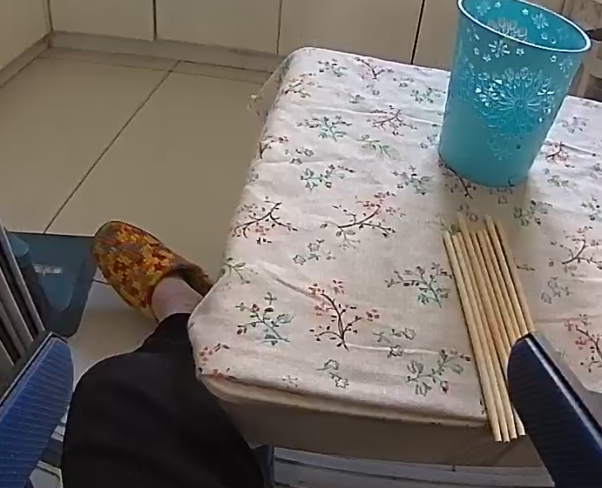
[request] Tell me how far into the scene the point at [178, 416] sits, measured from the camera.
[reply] 0.328 m.
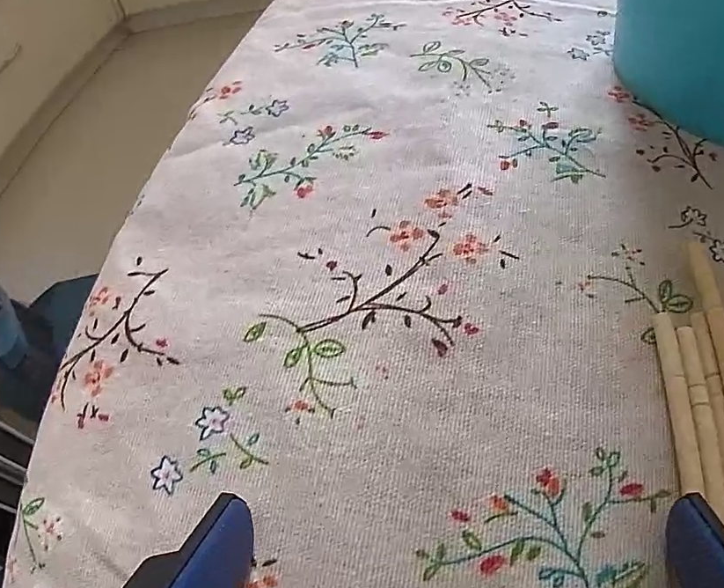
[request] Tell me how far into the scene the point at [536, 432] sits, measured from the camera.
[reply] 0.118 m.
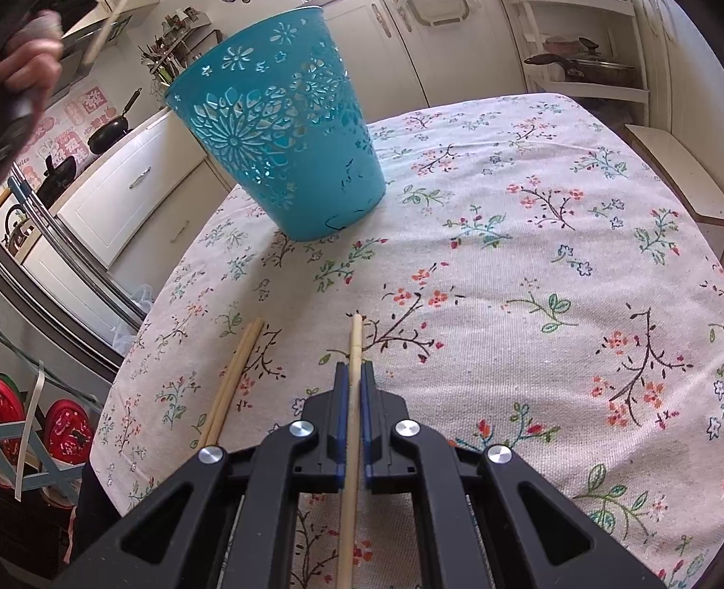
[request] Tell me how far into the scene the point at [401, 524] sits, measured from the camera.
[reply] 0.079 m.
